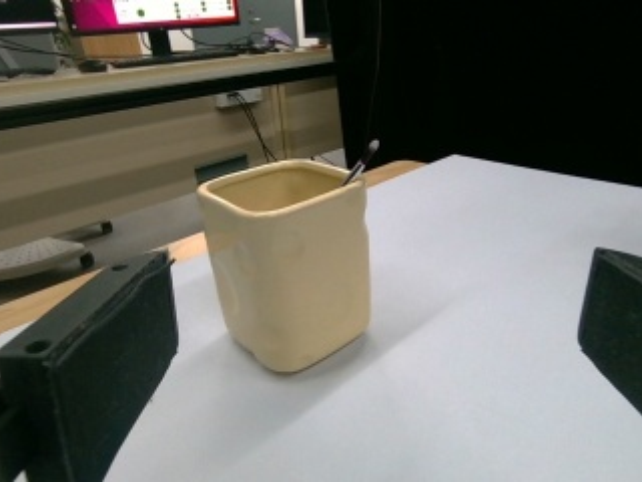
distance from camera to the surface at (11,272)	1.58 m
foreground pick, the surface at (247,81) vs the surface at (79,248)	the surface at (247,81)
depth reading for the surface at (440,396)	0.24 m
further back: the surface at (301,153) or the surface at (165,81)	the surface at (301,153)
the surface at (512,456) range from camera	0.20 m
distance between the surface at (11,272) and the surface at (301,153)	1.15 m
